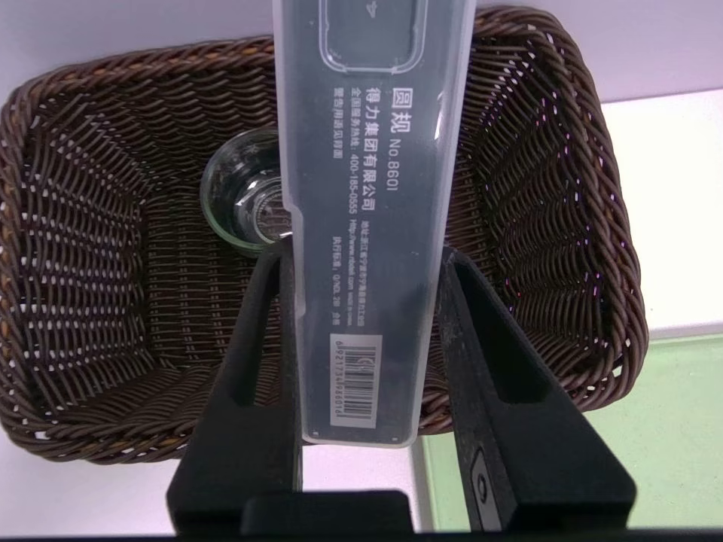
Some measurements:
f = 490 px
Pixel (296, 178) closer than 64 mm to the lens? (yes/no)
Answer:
No.
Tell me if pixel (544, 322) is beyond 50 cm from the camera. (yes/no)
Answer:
No.
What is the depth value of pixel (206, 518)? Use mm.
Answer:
78 mm.
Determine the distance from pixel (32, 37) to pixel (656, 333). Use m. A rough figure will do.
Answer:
0.39 m.
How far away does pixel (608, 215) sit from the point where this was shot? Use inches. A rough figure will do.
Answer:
9 in.
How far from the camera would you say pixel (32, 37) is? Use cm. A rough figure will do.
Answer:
23 cm.
